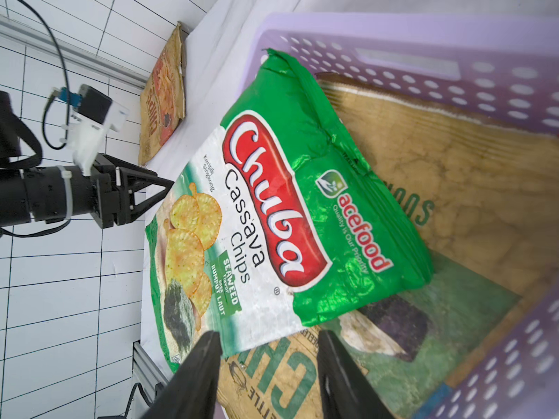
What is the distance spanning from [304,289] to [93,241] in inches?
27.14

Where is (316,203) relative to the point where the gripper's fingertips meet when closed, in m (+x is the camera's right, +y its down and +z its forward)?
(0.027, -0.054, 0.055)

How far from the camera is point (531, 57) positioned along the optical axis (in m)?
0.098

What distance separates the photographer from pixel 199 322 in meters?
0.227

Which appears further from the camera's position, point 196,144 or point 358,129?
point 196,144

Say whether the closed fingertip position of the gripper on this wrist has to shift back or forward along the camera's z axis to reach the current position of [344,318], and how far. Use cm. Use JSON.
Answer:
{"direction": "forward", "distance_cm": 5.7}

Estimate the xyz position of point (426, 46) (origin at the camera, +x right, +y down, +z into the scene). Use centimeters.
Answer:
(7.5, -7.8, 12.4)

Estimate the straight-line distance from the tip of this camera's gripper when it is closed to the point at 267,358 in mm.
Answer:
108

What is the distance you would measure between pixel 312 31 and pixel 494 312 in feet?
0.622

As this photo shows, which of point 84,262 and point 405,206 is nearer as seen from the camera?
point 405,206

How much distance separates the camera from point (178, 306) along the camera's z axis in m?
0.246

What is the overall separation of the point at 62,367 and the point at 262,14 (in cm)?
83.4

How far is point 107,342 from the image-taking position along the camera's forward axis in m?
0.621

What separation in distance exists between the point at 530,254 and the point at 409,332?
6.4cm

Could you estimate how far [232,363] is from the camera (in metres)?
0.209

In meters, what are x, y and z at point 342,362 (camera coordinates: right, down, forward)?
(0.020, 0.045, 0.076)

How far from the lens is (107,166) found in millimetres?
271

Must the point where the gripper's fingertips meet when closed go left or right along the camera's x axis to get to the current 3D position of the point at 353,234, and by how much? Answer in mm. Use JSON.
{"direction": "right", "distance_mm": 46}

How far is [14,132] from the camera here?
21.7cm

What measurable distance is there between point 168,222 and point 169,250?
0.031 m

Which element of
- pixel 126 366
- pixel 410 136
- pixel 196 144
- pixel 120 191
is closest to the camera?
pixel 410 136

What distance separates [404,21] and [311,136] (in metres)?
0.071

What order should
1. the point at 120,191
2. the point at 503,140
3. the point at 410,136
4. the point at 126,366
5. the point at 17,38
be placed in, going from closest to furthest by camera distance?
the point at 503,140 → the point at 410,136 → the point at 120,191 → the point at 17,38 → the point at 126,366

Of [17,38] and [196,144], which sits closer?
[196,144]

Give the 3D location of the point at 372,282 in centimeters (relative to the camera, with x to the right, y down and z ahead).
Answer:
(4.9, 3.7, 12.8)

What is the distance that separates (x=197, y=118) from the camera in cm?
45.9

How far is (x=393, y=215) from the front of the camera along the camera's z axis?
133 mm
